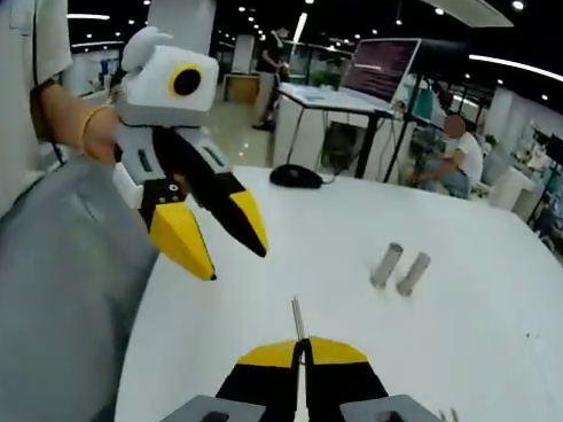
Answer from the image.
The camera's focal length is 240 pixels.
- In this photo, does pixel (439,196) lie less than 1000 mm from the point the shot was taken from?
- yes
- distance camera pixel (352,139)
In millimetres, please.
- approximately 2266 mm
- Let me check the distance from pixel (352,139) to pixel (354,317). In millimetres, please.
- approximately 2266 mm
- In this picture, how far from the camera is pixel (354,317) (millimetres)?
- approximately 252 mm
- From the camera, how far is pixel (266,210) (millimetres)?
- approximately 412 mm
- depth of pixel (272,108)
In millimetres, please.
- approximately 3557 mm
